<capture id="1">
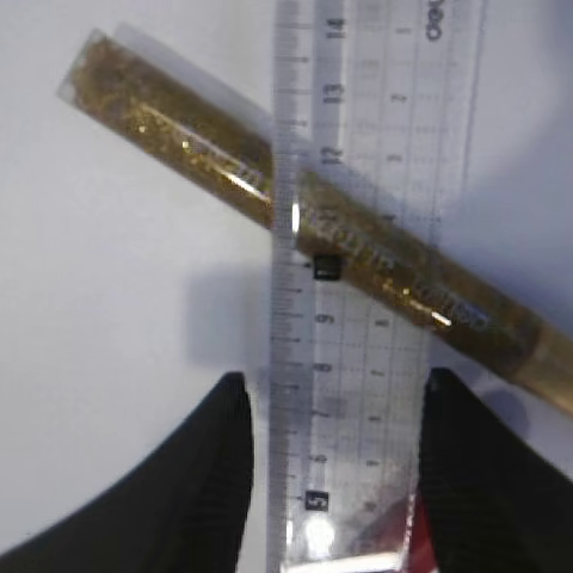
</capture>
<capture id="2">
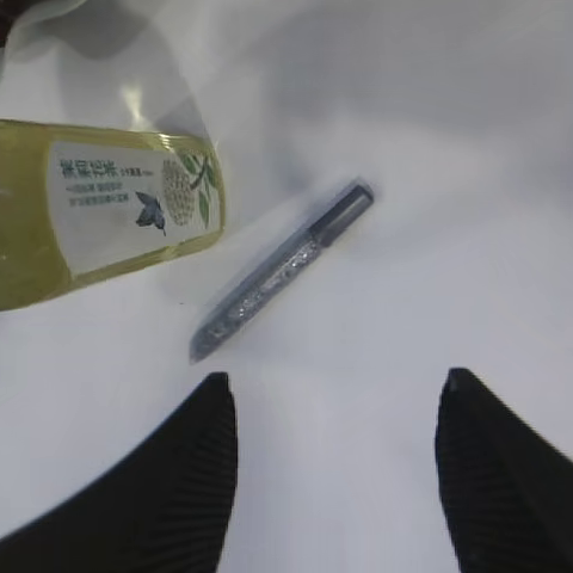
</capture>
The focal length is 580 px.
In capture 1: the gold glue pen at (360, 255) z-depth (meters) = 0.108
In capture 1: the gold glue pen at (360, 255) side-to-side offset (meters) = right 0.005
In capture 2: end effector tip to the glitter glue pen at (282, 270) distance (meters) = 0.171
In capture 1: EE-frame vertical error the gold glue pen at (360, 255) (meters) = up 0.030
